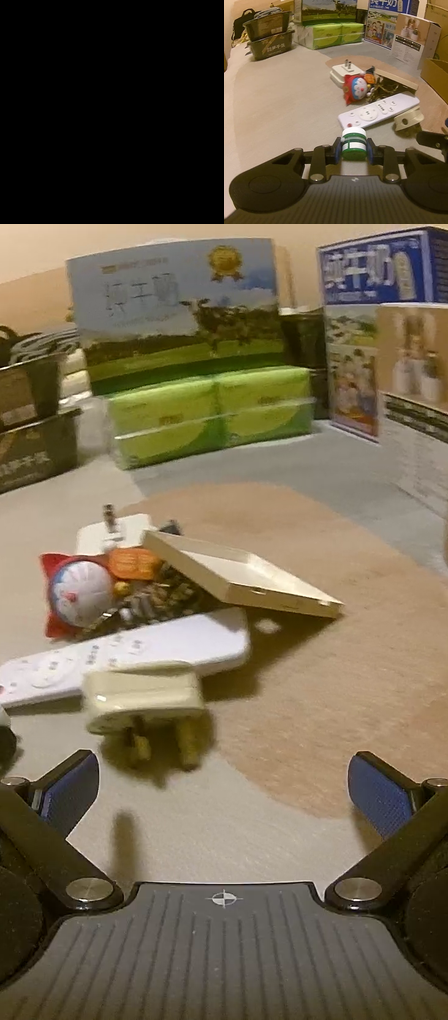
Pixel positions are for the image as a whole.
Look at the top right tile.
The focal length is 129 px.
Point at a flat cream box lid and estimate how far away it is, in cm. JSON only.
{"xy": [398, 79], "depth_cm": 22.0}
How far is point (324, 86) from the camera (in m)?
0.266
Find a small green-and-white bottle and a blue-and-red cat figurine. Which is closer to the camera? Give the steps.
Small green-and-white bottle: at (354, 144), depth ≈ 13.6 cm
Blue-and-red cat figurine: at (357, 88), depth ≈ 21.2 cm
Comparison: 13.6 < 21.2
Answer: small green-and-white bottle
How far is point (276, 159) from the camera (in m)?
0.072
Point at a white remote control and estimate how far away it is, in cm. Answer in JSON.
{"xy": [379, 110], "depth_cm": 20.4}
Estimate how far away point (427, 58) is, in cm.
31.2
